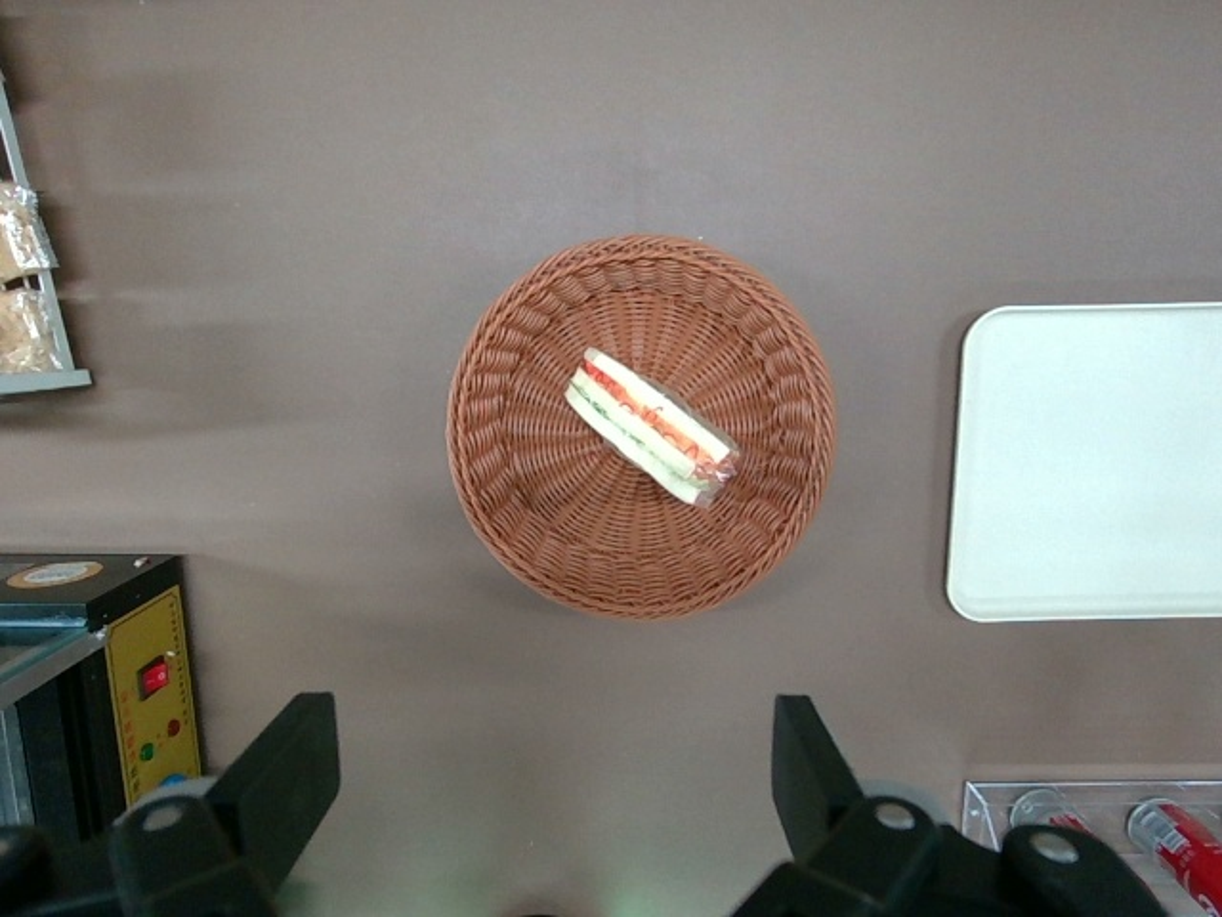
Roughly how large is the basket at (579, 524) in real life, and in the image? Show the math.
Real size ~ 29.1 cm
Opposite edges: (447, 427), (833, 427)
Size in the image = 833 - 447 = 386 px
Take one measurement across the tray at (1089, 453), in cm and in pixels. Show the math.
Real size ~ 26.6 cm
Opposite edges: (1084, 306), (1084, 618)
Size in the image = 618 - 306 = 312 px
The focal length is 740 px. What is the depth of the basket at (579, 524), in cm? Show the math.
Depth = focal length * real size / size in the image = 740 * 29.1 / 386 = 55.8 cm
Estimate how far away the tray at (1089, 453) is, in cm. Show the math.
Depth = focal length * real size / size in the image = 740 * 26.6 / 312 = 63.1 cm
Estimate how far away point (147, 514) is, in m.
0.63
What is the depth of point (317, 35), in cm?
55.7
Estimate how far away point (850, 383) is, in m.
0.60
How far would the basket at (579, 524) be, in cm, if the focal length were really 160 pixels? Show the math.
Depth = focal length * real size / size in the image = 160 * 29.1 / 386 = 12.1 cm
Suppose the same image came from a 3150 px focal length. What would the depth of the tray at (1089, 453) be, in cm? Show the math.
Depth = focal length * real size / size in the image = 3150 * 26.6 / 312 = 268.6 cm
